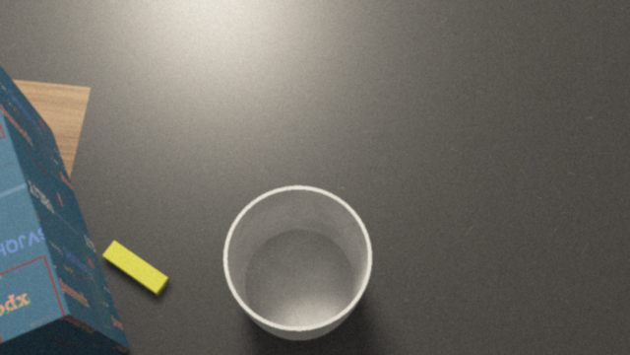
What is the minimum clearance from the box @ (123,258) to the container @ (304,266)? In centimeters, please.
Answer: 6.6
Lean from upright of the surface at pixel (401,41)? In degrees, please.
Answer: 90
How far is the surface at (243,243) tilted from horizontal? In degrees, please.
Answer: 86
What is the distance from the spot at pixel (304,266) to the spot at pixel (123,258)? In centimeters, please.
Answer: 16.6
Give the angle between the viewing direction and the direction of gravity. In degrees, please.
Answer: 20
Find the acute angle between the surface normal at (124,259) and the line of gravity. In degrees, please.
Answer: 0
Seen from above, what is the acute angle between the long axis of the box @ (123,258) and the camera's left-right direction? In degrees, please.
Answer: 34
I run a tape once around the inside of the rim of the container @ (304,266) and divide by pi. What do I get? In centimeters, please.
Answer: 11.2
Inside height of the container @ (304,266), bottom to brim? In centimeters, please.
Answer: 9.7
